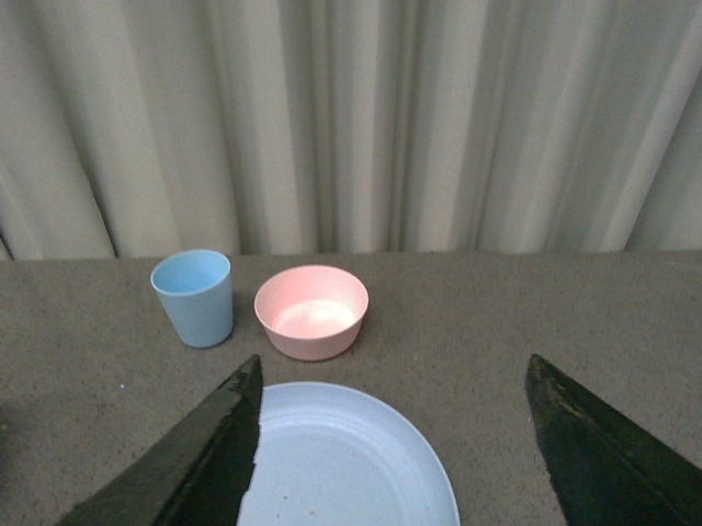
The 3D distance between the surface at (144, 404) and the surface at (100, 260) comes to 29.0 centimeters.
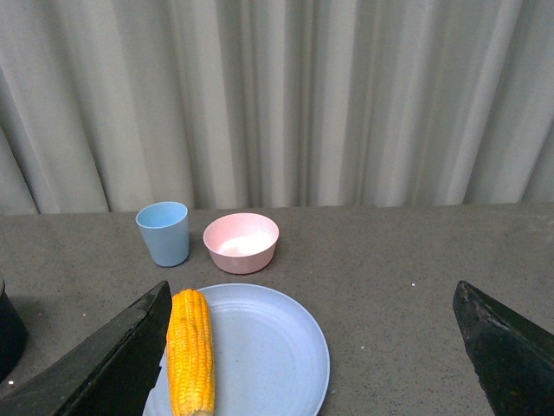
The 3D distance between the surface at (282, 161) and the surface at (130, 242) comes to 31.8 centimeters.
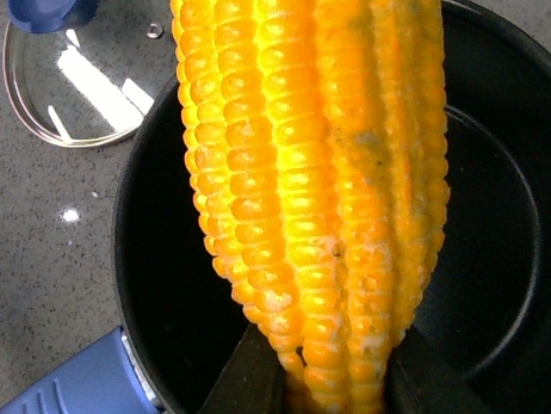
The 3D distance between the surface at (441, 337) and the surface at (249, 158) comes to 17.1 centimeters.
